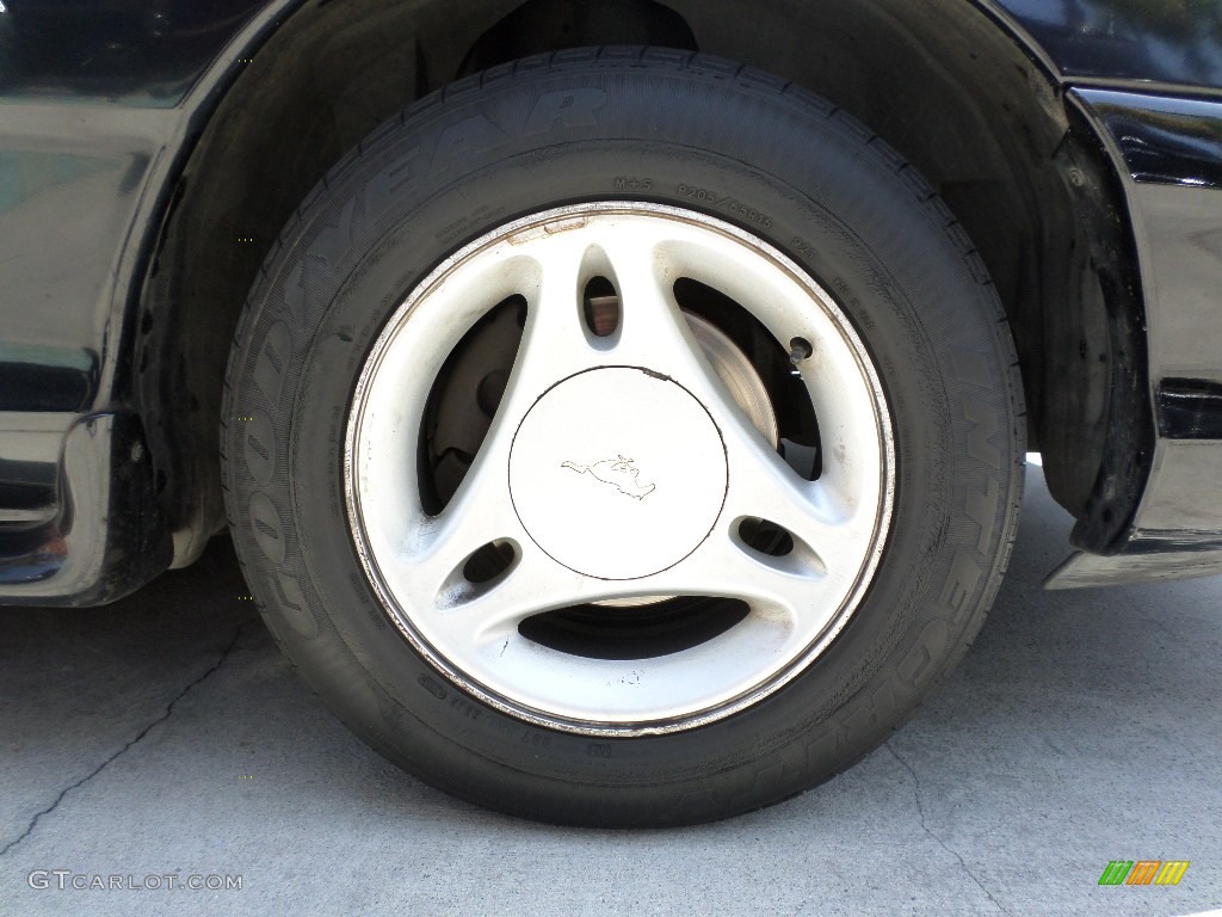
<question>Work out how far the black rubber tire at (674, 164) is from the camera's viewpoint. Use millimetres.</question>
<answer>Close to 1058 mm.</answer>
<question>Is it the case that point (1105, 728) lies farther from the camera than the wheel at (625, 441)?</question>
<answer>yes</answer>
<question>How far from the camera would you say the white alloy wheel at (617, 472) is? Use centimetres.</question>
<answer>Close to 112.0 cm.</answer>
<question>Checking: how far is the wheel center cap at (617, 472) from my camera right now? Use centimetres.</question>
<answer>About 112.0 cm from the camera.</answer>
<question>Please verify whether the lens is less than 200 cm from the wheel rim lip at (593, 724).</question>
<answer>yes</answer>
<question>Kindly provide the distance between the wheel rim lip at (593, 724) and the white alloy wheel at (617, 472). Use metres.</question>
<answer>About 0.206 m.</answer>
